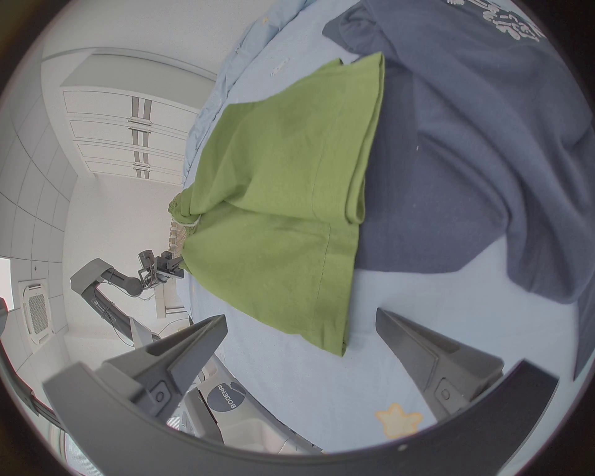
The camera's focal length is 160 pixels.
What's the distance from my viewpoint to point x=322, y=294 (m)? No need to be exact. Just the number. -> 0.11
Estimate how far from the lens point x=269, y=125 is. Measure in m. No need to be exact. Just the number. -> 0.13
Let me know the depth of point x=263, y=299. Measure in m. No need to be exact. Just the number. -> 0.15
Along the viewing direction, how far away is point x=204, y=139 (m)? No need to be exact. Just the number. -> 0.66
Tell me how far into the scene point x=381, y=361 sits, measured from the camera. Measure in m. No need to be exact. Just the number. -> 0.08
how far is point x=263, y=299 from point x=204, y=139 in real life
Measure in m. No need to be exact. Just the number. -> 0.87
